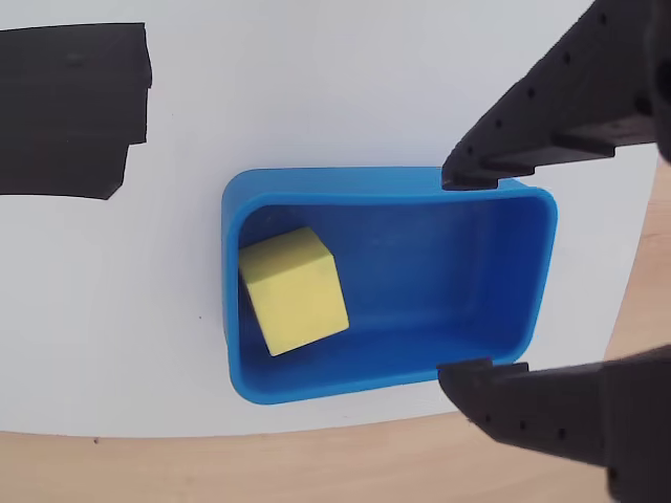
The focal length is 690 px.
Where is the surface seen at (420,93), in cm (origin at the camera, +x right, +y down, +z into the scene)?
(2.4, -6.0, 26.7)

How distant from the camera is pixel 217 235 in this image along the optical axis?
10.39 inches

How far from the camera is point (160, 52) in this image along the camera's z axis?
22.7cm

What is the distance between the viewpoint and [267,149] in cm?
25.6

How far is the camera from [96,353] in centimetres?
26.6

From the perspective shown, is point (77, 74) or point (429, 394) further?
point (429, 394)

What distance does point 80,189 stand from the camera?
0.237m

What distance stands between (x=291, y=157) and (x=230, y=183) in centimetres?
2.6

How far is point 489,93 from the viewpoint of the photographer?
10.87 inches

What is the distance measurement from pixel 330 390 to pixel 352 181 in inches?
3.10

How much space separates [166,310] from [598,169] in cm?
19.5

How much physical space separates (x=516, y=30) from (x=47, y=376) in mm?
231

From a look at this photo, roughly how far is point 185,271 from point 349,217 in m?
0.068

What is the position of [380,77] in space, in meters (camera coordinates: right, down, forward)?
(0.008, -0.065, 0.258)

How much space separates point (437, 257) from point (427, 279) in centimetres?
1.1

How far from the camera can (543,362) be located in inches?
13.42

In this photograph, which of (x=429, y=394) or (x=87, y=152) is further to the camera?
(x=429, y=394)

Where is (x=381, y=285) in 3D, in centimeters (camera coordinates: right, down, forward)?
(0.9, 1.6, 29.4)

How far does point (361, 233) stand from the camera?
0.915ft

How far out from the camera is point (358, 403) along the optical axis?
0.323m
